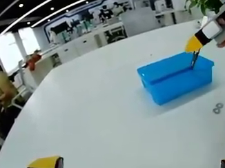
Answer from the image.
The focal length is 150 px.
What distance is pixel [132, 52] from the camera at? 724 mm
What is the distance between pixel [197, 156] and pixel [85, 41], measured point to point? 2692 mm
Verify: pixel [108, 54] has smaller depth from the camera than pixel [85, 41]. yes
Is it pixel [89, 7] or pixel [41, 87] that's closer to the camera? pixel [41, 87]
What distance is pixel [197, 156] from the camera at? 171 mm
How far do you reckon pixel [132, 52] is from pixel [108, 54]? 175 mm
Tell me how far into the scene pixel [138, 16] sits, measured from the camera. 1671 mm
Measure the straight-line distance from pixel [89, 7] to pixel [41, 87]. 4827 mm
